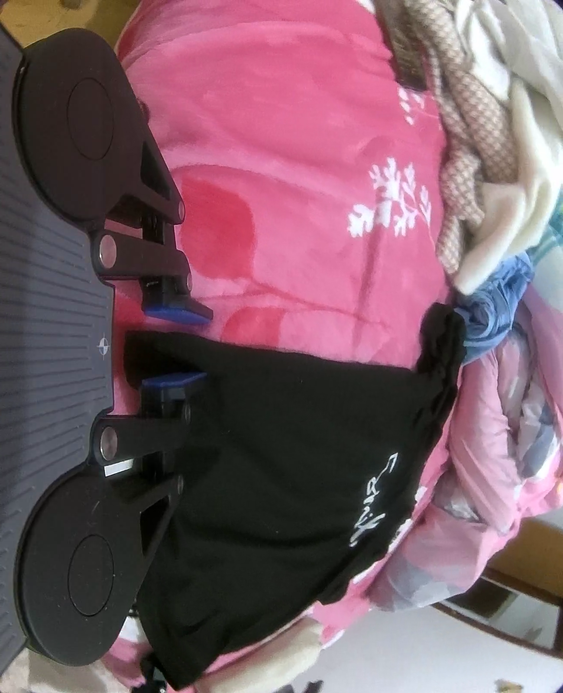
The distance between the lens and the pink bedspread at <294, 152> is 16.2 centimeters.
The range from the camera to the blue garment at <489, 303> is 38.0 centimeters.
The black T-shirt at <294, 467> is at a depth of 23.8 centimeters.
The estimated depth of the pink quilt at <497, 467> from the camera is 55.2 centimeters.
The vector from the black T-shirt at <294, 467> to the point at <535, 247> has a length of 58.0 centimeters.
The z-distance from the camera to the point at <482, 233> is 33.6 centimeters.
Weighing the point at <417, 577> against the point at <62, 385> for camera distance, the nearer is the point at <62, 385>.
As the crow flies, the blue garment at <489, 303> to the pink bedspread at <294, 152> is 36.4 centimeters.
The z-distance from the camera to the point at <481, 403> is 54.3 centimeters.
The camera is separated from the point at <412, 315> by 33.3 centimeters.
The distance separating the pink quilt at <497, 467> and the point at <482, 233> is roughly 51.2 centimeters.
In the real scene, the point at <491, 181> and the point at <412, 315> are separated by 21.7 centimeters, point to point.
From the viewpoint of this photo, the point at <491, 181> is 30.4 centimeters away.
